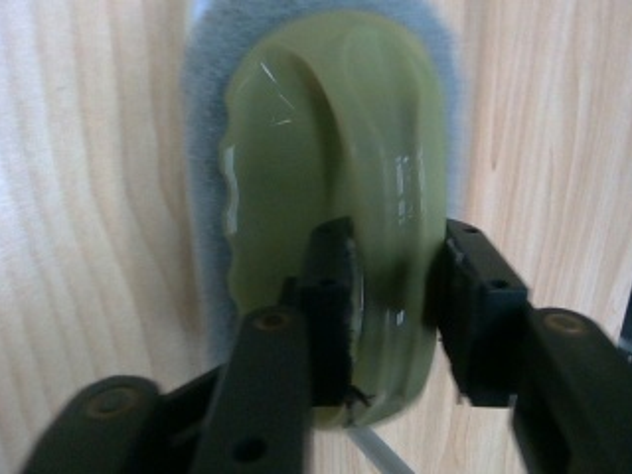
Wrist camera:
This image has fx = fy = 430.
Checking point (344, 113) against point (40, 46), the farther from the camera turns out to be point (40, 46).
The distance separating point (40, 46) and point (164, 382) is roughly 109 mm.
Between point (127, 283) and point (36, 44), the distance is 69 mm.
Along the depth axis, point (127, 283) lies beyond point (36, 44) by 27 mm.
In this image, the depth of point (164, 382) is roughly 155 mm.
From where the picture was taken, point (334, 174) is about 109 mm away.
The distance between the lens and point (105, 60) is 120 mm.
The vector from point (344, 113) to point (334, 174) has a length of 20 mm.
